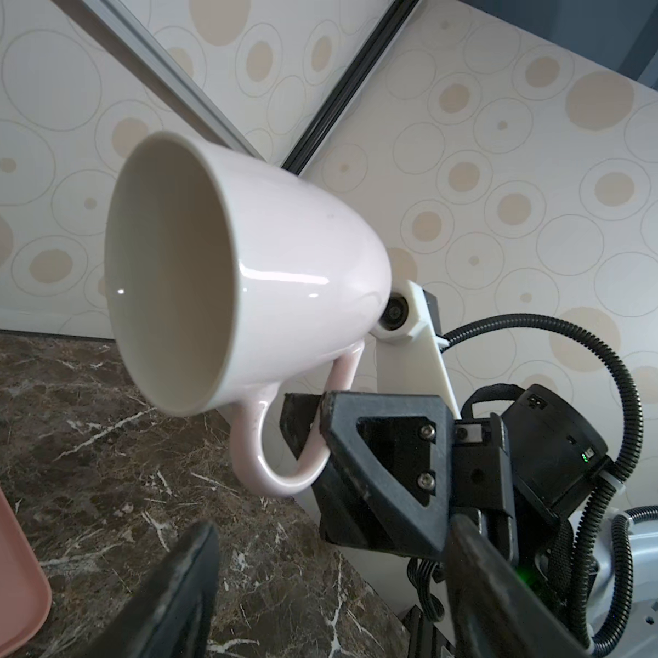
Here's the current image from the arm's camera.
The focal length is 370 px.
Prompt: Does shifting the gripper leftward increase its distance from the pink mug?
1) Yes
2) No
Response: 2

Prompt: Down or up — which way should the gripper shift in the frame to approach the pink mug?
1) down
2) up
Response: 2

